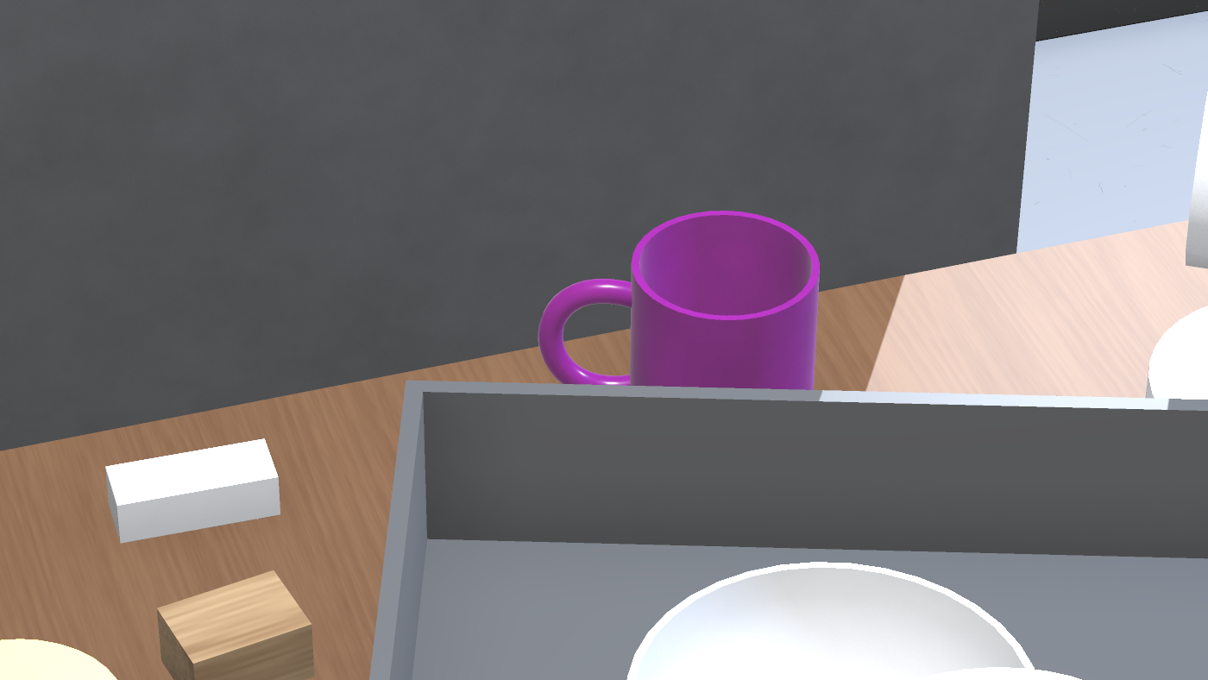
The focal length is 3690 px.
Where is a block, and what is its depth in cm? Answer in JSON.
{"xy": [237, 633], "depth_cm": 134.9}
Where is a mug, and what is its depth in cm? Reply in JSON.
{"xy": [712, 282], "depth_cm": 148.9}
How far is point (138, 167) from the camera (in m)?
1.831
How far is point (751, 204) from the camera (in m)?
1.970
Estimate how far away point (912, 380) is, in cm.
151.7
